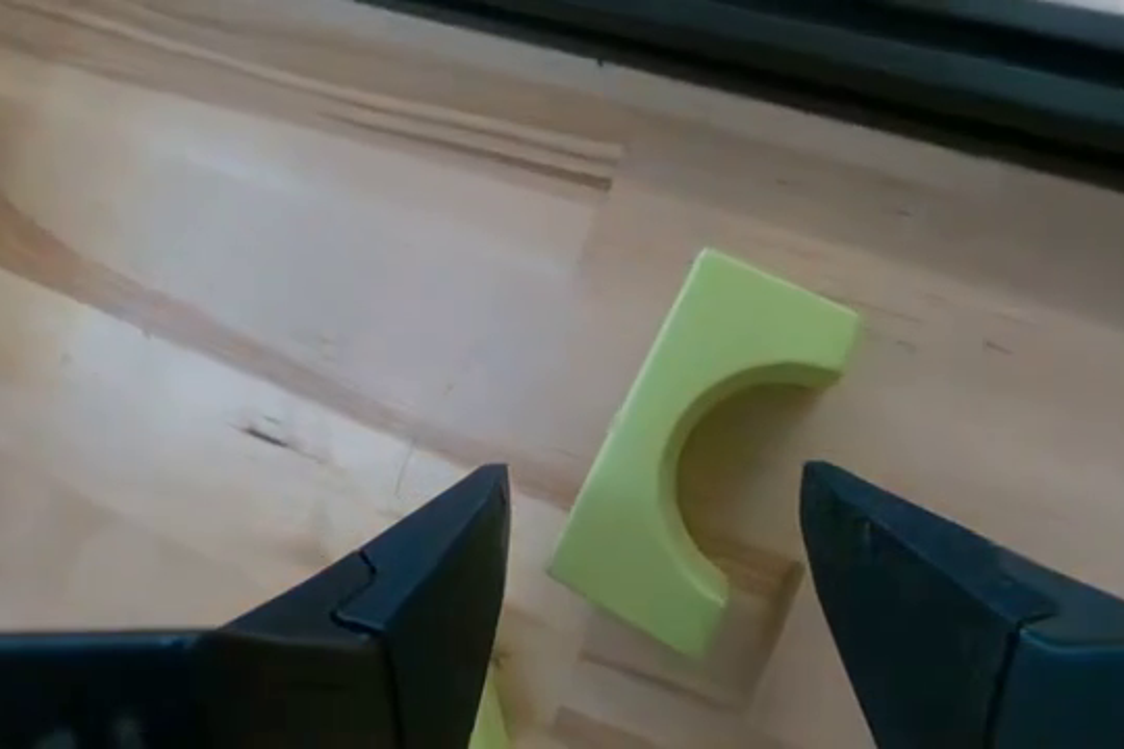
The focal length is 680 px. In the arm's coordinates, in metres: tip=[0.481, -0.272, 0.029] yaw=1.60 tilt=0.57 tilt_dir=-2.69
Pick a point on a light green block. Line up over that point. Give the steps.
Light green block: at (756, 331)
Where the gripper would land: (664, 490)
Offset right in the image ≈ 0.016 m
Offset up in the image ≈ 0.026 m
Image right, in the arm's axes = (cos(yaw), sin(yaw)) = (cos(1.60), sin(1.60)) = (-0.029, 1.000)
Image up, in the arm's axes = (-sin(yaw), cos(yaw)) = (-1.000, -0.029)
Move = offset right · image right + offset up · image up = 0.016 · (-0.029, 1.000) + 0.026 · (-1.000, -0.029) = (-0.026, 0.015) m
Target = tip + move = (0.481, -0.272) + (-0.026, 0.015) = (0.455, -0.257) m
Length of the move = √((-0.026)² + 0.015²) = 0.030 m
Already lined up (within 0.02 m)? 0.030 ≥ 0.02, so no
